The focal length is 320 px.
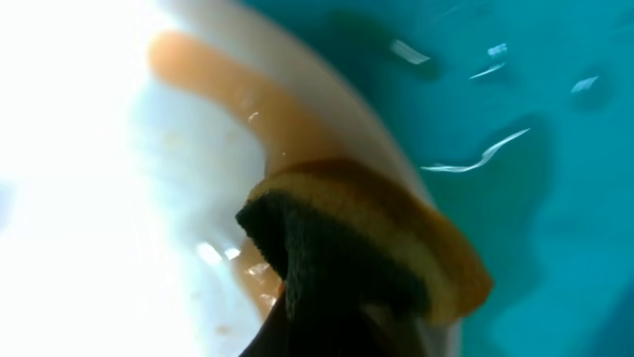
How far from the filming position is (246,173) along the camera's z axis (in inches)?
3.50

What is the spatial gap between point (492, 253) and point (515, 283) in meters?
0.01

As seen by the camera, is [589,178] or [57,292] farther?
[57,292]

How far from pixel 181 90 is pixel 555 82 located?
0.09 metres

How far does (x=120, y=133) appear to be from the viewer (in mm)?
88

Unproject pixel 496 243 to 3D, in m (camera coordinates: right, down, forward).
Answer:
(0.052, 0.019, 0.091)

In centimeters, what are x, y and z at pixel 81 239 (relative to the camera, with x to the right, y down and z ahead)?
(-7.2, 1.9, 9.9)

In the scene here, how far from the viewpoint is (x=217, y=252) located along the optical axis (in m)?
0.10

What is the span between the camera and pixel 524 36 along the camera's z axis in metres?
0.07

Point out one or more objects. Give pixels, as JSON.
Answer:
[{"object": "yellow-and-dark sponge", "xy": [367, 247]}]

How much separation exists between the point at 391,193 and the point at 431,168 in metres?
0.01

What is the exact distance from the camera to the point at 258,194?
0.09 m

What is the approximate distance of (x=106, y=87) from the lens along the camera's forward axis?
0.276 ft

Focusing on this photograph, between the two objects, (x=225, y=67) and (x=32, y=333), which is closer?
(x=225, y=67)

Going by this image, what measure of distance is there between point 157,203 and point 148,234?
0.037 ft

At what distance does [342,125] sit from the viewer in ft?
0.28

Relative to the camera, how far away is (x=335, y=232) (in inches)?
3.10
